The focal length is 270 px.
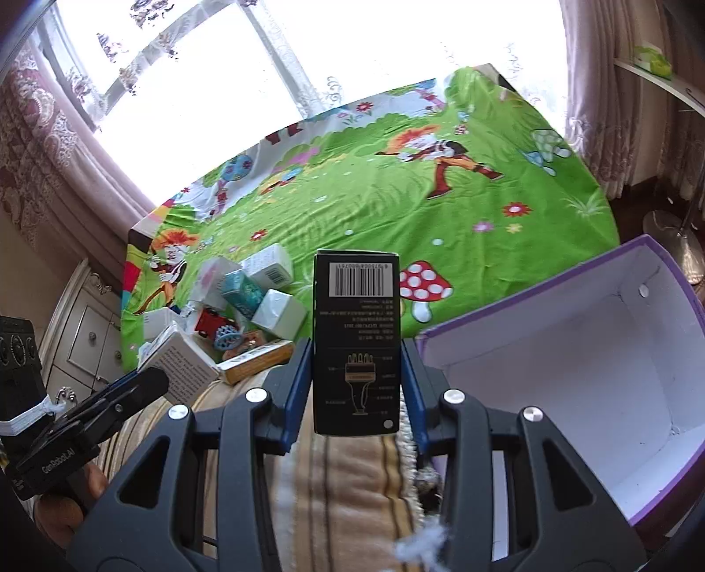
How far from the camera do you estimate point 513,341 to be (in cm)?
23.2

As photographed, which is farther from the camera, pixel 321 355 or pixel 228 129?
pixel 228 129

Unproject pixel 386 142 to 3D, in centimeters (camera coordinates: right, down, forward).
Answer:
(6.0, -26.4, 50.2)

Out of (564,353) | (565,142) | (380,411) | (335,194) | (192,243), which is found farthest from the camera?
(192,243)

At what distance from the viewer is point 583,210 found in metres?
0.226

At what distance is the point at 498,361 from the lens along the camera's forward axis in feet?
0.762

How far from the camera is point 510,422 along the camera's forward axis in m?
0.067

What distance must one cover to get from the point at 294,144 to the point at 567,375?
0.731m

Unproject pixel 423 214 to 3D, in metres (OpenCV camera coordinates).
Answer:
(0.082, -0.073, 0.324)

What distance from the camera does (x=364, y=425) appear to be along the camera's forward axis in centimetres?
10.5

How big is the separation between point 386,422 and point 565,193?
0.321 m

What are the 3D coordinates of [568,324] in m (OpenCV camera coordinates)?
(0.220, 0.054, 0.215)

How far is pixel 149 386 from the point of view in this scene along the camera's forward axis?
4.33 inches

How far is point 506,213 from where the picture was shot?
10.88 inches

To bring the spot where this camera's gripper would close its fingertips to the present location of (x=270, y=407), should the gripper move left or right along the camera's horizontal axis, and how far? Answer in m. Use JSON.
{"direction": "left", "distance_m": 0.028}

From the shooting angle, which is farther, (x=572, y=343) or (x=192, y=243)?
(x=192, y=243)

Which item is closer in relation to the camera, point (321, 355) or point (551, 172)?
point (321, 355)

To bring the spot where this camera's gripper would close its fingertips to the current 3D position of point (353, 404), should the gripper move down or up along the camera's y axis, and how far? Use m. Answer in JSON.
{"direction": "down", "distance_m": 0.019}

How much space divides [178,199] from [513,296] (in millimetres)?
821

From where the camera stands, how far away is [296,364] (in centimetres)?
9.9

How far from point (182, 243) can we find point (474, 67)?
2.458 ft

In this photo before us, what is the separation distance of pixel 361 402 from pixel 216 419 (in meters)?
0.061

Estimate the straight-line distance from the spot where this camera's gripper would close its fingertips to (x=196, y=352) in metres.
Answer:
0.100

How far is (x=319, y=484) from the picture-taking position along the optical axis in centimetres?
11.5

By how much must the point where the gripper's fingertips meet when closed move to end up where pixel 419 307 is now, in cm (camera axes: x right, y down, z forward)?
(5.8, -0.4, 12.1)

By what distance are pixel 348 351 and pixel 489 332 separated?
176 mm

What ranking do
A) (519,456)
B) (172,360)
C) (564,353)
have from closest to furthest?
(519,456), (172,360), (564,353)
